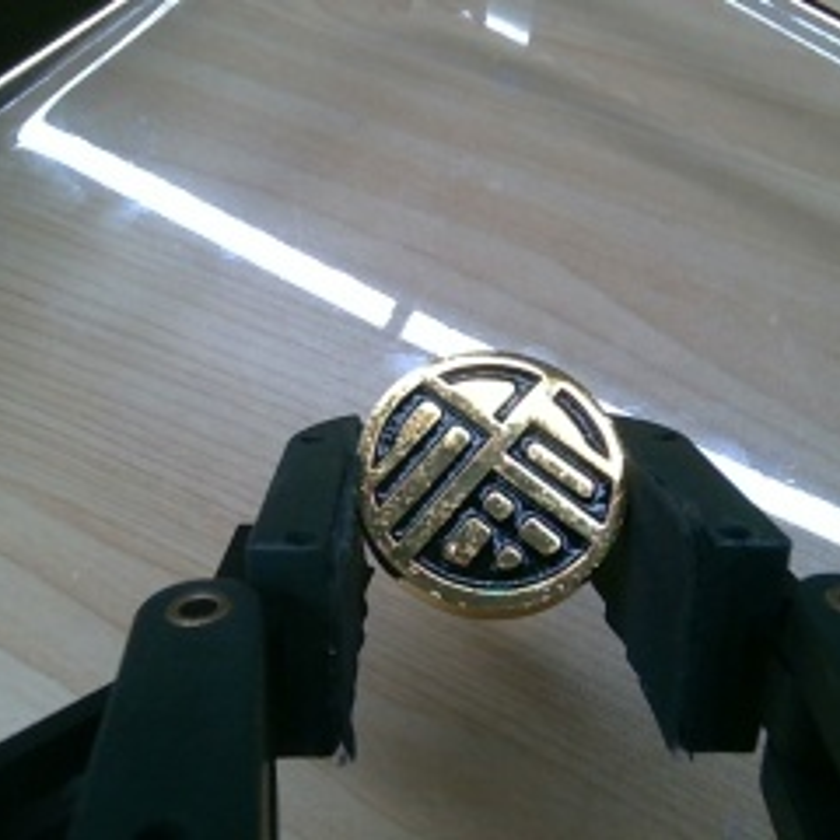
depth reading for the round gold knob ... 3.5 inches.
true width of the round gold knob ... 1.2 inches.
